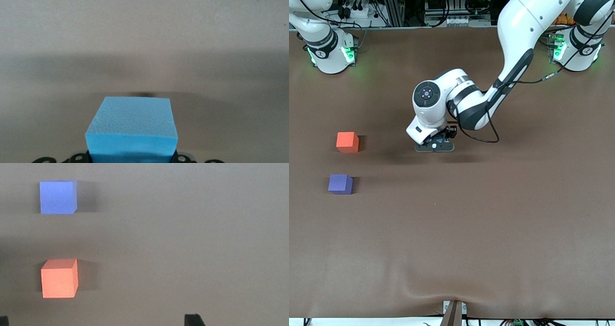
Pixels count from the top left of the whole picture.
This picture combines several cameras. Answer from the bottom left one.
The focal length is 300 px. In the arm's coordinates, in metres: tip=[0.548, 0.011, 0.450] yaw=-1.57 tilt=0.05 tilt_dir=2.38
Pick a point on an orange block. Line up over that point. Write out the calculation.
Orange block: at (60, 278)
Spot straight below the gripper: (117, 206)
Offset right in the picture ≈ -0.112 m
Offset up in the picture ≈ -0.130 m
Picture right, in the arm's axes = (cos(yaw), sin(yaw)) = (cos(-1.57), sin(-1.57)) = (0.001, -1.000)
Picture up, in the arm's axes = (-sin(yaw), cos(yaw)) = (1.000, 0.001)
Move = offset right × picture right + offset up × picture up = -0.112 × (0.001, -1.000) + (-0.130) × (1.000, 0.001) = (-0.130, 0.112) m
New position = tip + move = (0.548, 0.011) + (-0.130, 0.112) = (0.418, 0.123) m
Distance to move = √((-0.130)² + 0.112²) = 0.172 m
Lined up before moving (within 0.02 m)? 0.172 ≥ 0.02, so no
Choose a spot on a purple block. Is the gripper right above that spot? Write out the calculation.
Purple block: at (58, 197)
Spot straight below the gripper: (117, 206)
Offset right in the picture ≈ -0.106 m
Offset up in the picture ≈ 0.028 m
Picture right, in the arm's axes = (cos(yaw), sin(yaw)) = (cos(-1.57), sin(-1.57)) = (0.001, -1.000)
Picture up, in the arm's axes = (-sin(yaw), cos(yaw)) = (1.000, 0.001)
Move = offset right × picture right + offset up × picture up = -0.106 × (0.001, -1.000) + 0.028 × (1.000, 0.001) = (0.028, 0.106) m
New position = tip + move = (0.548, 0.011) + (0.028, 0.106) = (0.576, 0.117) m
Distance to move = √(0.028² + 0.106²) = 0.110 m
Lined up (within 0.02 m)? 0.110 ≥ 0.02, so no
